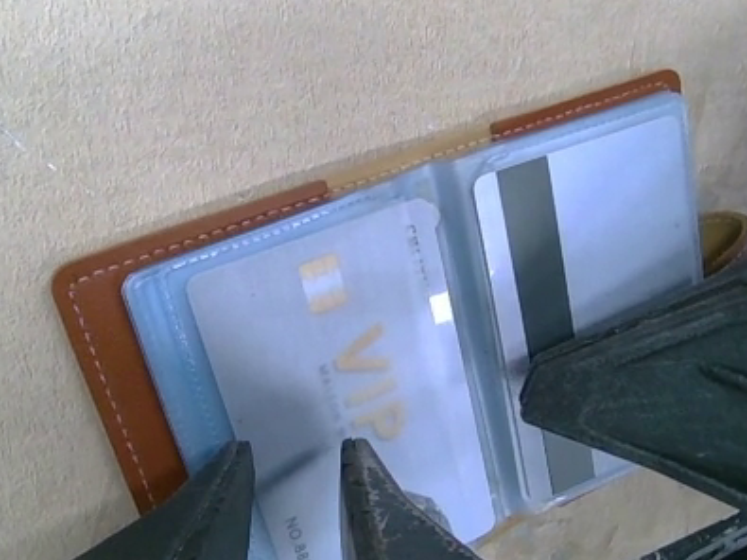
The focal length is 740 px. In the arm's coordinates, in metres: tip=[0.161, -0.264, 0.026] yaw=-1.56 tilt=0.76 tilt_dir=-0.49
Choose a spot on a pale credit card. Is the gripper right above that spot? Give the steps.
Pale credit card: at (328, 330)
Where the gripper would land: (284, 447)
Error right in the image ≈ 0.009 m
Error up in the image ≈ 0.025 m
Image right, in the arm's axes = (cos(yaw), sin(yaw)) = (cos(-1.56), sin(-1.56)) = (0.011, -1.000)
Image up, in the arm's axes = (-sin(yaw), cos(yaw)) = (1.000, 0.011)
Move = error right × image right + error up × image up = 0.009 × (0.011, -1.000) + 0.025 × (1.000, 0.011) = (0.025, -0.009) m
Goal = tip + move = (0.161, -0.264) + (0.025, -0.009) = (0.186, -0.273) m
Length of the move = √(0.025² + (-0.009)²) = 0.027 m
Lined up (within 0.02 m)? 0.027 ≥ 0.02, so no
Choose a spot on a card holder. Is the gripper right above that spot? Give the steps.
Card holder: at (87, 286)
Where the gripper would land: (284, 447)
Error right in the image ≈ -0.037 m
Error up in the image ≈ 0.035 m
Image right, in the arm's axes = (cos(yaw), sin(yaw)) = (cos(-1.56), sin(-1.56)) = (0.011, -1.000)
Image up, in the arm's axes = (-sin(yaw), cos(yaw)) = (1.000, 0.011)
Move = error right × image right + error up × image up = -0.037 × (0.011, -1.000) + 0.035 × (1.000, 0.011) = (0.035, 0.037) m
Goal = tip + move = (0.161, -0.264) + (0.035, 0.037) = (0.196, -0.227) m
Length of the move = √(0.035² + 0.037²) = 0.051 m
Lined up (within 0.02 m)? 0.051 ≥ 0.02, so no
